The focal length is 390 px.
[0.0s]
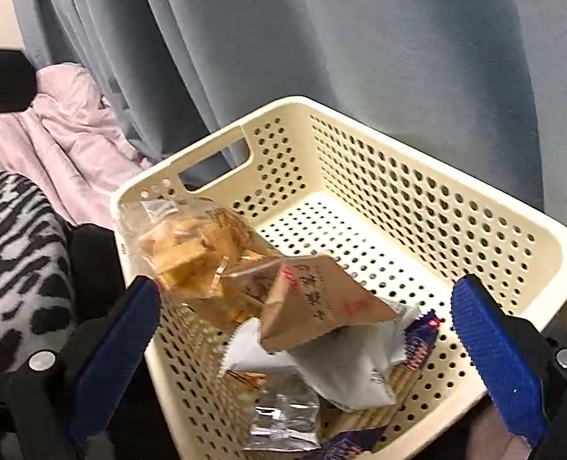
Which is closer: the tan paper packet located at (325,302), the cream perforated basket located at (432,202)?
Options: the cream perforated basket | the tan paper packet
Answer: the tan paper packet
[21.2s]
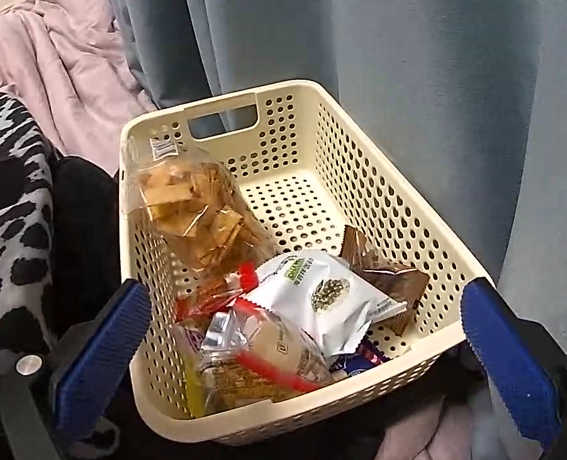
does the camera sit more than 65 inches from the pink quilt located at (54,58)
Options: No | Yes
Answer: No
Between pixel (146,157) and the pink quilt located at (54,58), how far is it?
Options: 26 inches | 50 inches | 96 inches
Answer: 26 inches
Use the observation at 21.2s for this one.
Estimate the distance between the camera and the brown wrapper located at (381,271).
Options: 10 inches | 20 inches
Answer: 10 inches
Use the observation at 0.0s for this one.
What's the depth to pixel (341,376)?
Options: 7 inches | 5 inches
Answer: 7 inches
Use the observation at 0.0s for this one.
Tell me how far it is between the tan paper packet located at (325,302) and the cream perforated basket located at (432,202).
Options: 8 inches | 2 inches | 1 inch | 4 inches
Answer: 4 inches
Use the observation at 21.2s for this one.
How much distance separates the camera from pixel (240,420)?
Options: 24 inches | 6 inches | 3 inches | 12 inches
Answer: 6 inches
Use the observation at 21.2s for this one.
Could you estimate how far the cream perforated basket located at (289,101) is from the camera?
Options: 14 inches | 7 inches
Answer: 14 inches
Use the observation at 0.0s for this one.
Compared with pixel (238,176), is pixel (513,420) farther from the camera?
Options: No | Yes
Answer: No
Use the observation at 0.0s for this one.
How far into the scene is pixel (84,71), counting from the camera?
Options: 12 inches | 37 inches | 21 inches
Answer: 37 inches
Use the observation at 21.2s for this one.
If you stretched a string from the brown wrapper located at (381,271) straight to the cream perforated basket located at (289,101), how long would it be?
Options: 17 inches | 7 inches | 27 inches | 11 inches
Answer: 7 inches
